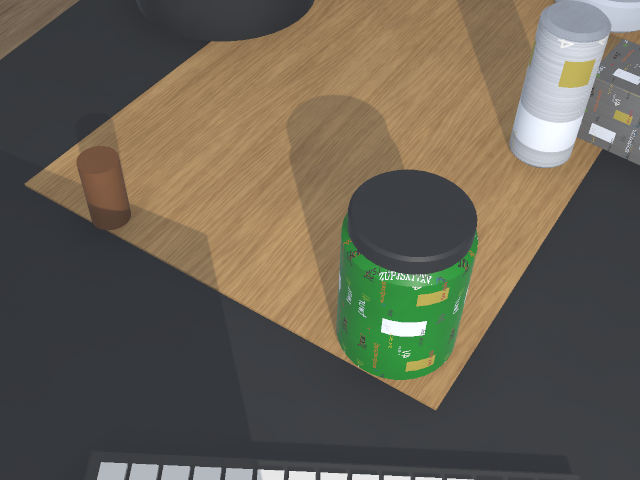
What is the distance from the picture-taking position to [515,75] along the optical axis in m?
0.794

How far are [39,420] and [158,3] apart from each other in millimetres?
449

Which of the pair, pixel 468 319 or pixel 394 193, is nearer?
pixel 394 193

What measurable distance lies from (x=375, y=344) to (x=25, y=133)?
0.391 m

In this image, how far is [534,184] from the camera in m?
0.691

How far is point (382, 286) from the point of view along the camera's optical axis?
485 mm

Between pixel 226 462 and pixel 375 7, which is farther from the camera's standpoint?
pixel 375 7

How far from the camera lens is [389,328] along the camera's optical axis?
0.511 meters

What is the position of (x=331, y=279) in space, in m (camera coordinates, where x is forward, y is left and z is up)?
(0.618, -0.009, -0.030)

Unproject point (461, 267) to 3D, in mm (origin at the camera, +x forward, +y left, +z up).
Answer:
(487, -84, -16)

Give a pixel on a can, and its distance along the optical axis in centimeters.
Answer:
(558, 82), 63.6 centimeters

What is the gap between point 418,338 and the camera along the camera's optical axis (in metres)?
0.518

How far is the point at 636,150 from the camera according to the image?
0.702 meters

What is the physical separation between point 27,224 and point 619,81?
496 millimetres

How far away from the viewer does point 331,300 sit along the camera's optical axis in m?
0.604

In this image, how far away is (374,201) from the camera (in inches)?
19.59

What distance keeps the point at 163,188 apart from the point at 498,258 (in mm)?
277

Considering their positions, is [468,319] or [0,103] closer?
[468,319]
